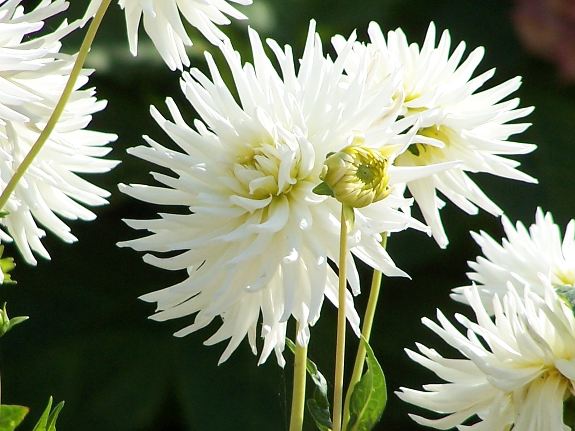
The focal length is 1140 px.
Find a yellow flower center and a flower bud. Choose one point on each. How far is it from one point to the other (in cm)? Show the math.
Yellow flower center: at (267, 169), depth ≈ 50.4 cm
Flower bud: at (356, 176), depth ≈ 46.1 cm
Gap across the image ≈ 3.7 cm
Depth gap = 50.4 − 46.1 = 4.3 cm
Straight-line distance = √(gap across the image² + depth gap²) = √(3.7² + 4.3²) = 5.7 cm
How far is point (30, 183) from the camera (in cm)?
53.4
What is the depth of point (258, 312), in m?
0.525
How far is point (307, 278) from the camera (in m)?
0.504
